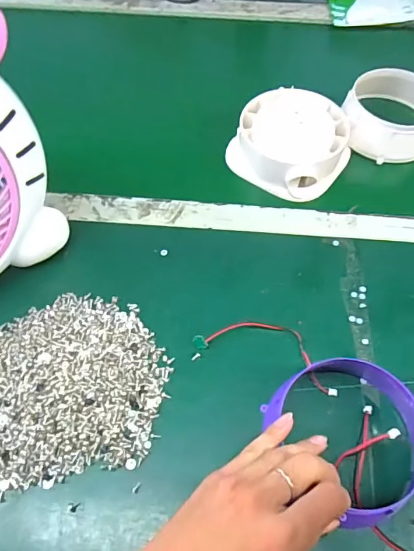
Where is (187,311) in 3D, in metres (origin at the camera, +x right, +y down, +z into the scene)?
(-0.020, 0.037, 0.443)

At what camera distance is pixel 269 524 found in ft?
0.811

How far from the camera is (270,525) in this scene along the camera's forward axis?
0.247 metres

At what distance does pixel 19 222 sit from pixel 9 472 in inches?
8.50

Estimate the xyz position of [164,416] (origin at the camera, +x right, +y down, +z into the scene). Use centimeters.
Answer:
(-3.7, 12.4, 38.9)

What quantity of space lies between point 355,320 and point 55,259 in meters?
0.319

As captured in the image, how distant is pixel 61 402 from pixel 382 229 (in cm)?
37.8

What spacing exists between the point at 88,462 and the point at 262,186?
35.6cm

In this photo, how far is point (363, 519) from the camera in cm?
31.6

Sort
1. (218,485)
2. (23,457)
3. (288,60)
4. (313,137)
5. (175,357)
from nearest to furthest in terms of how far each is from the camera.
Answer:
(218,485), (23,457), (175,357), (313,137), (288,60)

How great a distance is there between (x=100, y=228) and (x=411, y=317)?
0.342 metres

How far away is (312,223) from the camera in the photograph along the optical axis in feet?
1.639

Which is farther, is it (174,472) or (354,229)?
(354,229)

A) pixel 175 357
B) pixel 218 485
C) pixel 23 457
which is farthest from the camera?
pixel 175 357

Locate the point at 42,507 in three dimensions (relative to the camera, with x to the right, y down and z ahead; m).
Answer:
(-0.130, 0.184, 0.350)

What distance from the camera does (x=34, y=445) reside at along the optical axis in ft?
1.196

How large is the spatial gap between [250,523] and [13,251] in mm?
320

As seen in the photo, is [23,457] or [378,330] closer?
[23,457]

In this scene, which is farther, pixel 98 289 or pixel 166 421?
pixel 98 289

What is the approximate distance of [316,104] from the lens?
1.804 ft

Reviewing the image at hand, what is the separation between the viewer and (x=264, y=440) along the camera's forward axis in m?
0.319

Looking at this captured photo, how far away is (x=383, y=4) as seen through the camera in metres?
0.707

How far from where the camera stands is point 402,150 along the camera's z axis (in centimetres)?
54.4
